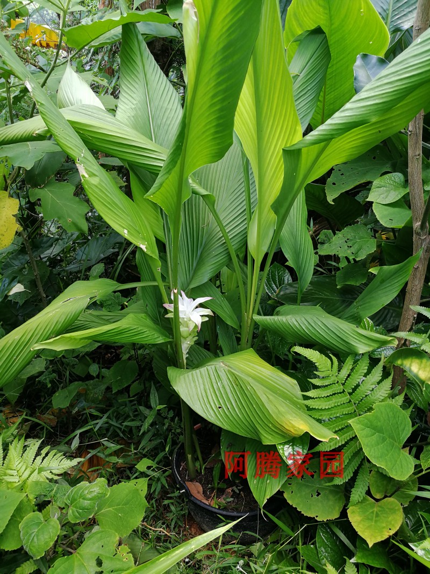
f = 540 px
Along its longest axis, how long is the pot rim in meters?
0.27 meters.
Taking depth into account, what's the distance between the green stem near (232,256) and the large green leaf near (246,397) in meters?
0.37 meters.
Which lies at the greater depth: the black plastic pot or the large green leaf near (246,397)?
The black plastic pot.
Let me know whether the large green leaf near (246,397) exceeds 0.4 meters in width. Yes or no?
No.
